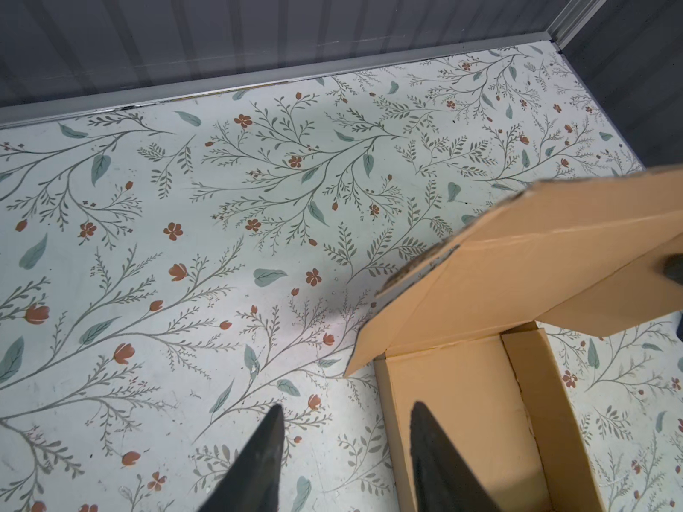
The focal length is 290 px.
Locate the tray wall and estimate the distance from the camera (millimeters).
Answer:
(460, 391), 290 millimeters

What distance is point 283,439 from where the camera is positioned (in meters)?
0.094

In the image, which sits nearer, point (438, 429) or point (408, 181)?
point (438, 429)

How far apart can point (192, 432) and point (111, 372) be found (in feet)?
0.263

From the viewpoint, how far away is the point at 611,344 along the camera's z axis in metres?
0.354

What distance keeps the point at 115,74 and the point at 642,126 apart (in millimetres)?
839

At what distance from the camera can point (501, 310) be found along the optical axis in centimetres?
23.0

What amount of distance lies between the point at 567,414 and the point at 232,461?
0.974 ft

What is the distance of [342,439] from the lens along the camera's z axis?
0.257m

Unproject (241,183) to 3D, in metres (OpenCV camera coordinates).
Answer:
(-0.108, -0.073, 0.313)

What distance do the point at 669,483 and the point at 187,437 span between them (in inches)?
19.87

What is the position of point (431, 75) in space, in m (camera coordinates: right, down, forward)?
(0.138, -0.258, 0.436)

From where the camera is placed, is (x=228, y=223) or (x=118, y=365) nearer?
(x=118, y=365)

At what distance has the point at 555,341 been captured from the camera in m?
0.338

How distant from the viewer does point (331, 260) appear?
30.8cm

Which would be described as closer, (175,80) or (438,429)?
(438,429)

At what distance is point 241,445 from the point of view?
0.787 ft

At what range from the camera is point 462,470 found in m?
0.067
